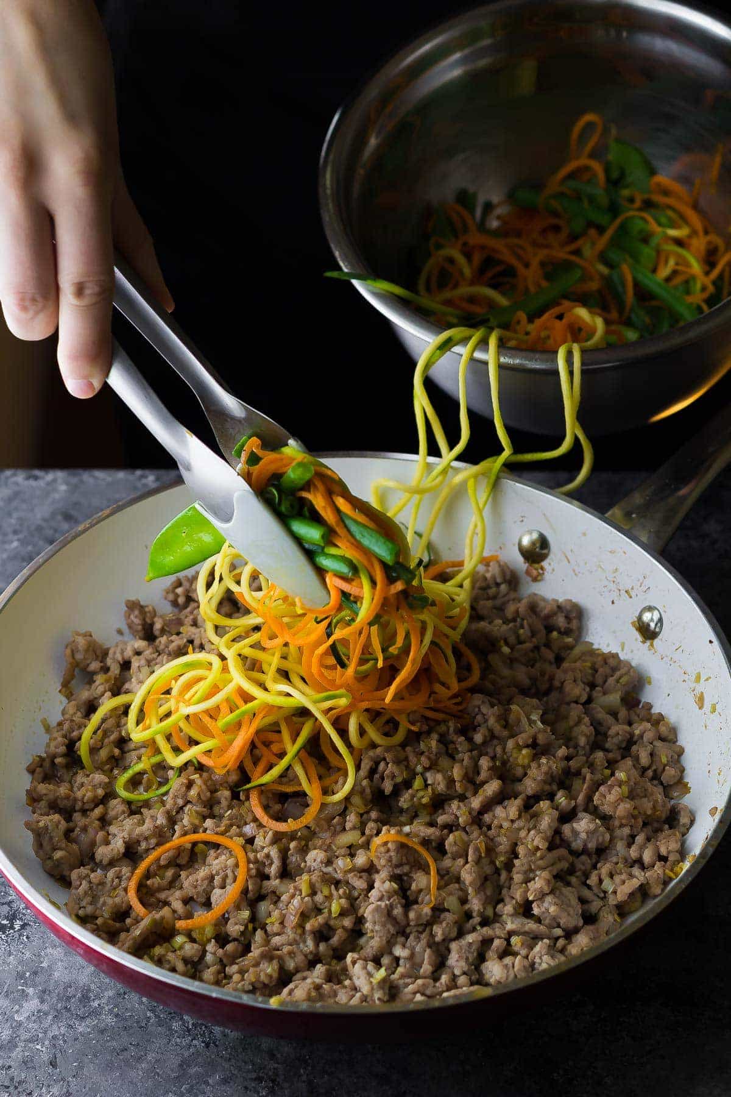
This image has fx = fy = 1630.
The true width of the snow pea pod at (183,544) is 2 cm.
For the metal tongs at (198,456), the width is 4 cm.
